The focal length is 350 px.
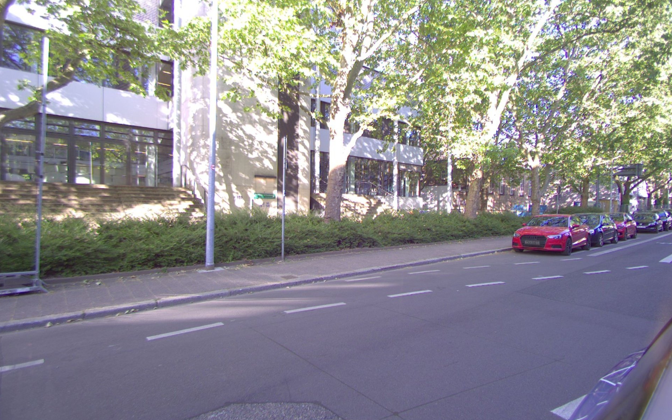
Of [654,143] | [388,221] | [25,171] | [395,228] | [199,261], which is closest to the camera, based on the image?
[199,261]

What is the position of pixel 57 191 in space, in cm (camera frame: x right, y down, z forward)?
(-1019, -65, 1263)

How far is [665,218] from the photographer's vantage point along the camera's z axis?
91.3 ft

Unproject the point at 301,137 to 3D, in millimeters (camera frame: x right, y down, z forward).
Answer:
(-1931, -3944, 19491)

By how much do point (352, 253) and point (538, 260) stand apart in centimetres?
551

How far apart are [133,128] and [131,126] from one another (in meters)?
4.67

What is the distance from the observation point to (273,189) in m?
18.3

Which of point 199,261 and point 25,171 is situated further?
point 25,171

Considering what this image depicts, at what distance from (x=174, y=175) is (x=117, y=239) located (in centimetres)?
908

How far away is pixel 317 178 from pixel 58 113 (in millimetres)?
13229

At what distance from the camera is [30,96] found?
682 cm

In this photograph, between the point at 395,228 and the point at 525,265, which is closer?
the point at 525,265

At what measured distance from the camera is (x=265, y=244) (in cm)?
920

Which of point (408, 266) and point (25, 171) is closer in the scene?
point (408, 266)

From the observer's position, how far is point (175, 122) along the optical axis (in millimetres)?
16045

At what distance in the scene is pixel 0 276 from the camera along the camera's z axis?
5.46 meters

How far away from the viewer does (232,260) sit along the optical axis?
27.8 feet

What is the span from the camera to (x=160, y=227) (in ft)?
27.7

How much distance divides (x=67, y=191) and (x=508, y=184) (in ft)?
178

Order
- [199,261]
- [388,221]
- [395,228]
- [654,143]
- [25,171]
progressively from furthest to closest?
[654,143] → [25,171] → [388,221] → [395,228] → [199,261]

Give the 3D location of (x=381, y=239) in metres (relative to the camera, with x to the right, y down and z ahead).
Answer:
(1.62, 0.99, 12.38)

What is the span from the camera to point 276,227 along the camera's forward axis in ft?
33.2

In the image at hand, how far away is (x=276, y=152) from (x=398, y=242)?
8867 mm
